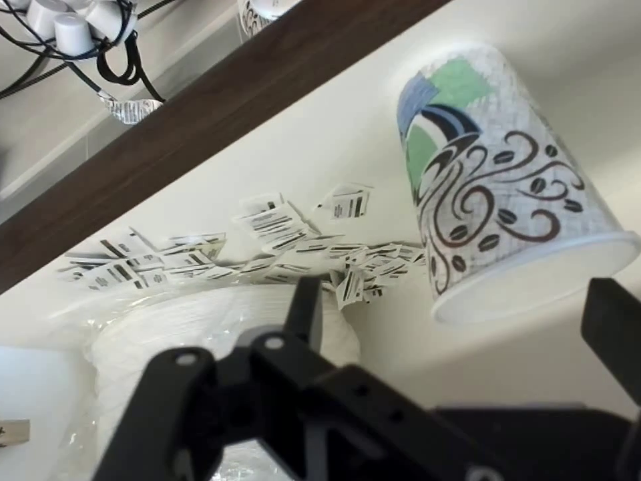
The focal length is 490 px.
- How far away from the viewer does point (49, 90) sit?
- ~99.5 centimeters
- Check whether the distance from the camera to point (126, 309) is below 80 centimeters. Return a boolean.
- True
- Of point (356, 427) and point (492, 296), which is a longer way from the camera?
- Point (492, 296)
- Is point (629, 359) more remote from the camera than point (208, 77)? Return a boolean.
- False
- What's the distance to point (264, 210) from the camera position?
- ~31.9 centimeters
